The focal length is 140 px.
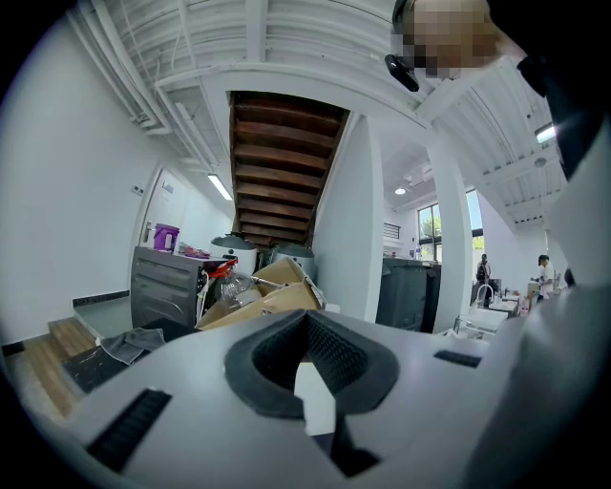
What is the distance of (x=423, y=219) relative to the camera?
5093 mm

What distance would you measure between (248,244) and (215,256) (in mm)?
363

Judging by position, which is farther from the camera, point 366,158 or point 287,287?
point 366,158

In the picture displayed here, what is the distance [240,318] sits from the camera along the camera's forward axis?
51.6cm

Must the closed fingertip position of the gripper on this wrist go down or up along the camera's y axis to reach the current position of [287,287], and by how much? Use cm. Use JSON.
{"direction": "down", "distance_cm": 12.2}

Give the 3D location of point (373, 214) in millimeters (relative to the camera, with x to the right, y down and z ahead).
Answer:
(466, -183, 915)

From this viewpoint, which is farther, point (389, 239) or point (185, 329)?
point (389, 239)

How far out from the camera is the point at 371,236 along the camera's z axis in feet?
2.939

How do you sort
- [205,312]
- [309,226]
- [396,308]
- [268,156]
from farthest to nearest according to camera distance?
1. [309,226]
2. [268,156]
3. [396,308]
4. [205,312]

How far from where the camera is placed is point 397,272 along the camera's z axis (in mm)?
955

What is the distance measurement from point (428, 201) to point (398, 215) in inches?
58.80

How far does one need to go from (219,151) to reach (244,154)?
793mm

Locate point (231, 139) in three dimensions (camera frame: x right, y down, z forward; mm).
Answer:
(-830, -1147, 1321)

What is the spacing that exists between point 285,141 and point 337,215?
3.393ft

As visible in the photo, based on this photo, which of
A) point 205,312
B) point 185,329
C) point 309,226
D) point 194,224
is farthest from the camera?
point 194,224

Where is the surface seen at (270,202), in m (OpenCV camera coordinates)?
(-0.528, -0.590, 2.132)

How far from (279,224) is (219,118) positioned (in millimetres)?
1694

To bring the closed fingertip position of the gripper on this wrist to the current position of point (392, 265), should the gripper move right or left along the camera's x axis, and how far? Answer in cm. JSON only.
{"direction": "right", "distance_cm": 65.0}

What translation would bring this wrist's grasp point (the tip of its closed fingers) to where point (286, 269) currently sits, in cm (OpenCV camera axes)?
(-13.7, 14.8, 89.1)

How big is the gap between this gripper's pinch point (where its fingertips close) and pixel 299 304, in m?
0.477

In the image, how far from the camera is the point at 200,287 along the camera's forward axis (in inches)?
25.05

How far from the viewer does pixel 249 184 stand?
1869 millimetres

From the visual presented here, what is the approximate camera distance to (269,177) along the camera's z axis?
67.93 inches

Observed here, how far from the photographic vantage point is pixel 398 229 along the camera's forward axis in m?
5.777

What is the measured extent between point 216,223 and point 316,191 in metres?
3.237

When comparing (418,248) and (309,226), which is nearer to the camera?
(418,248)

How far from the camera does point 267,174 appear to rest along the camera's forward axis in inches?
67.77
